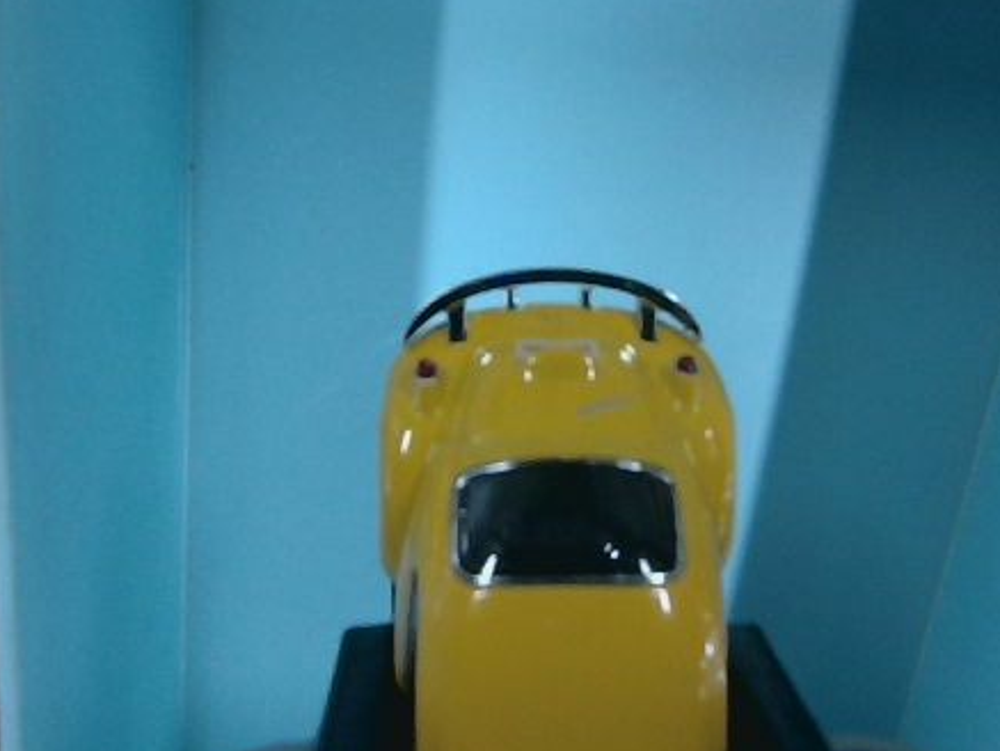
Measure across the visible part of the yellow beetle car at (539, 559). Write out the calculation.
Real size ≈ 4.5 cm
Endpoints: (383, 559), (724, 559)
Size in pixels = 724 - 383 = 341 px
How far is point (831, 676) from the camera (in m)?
0.316
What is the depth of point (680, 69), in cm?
26.0
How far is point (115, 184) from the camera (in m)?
0.220
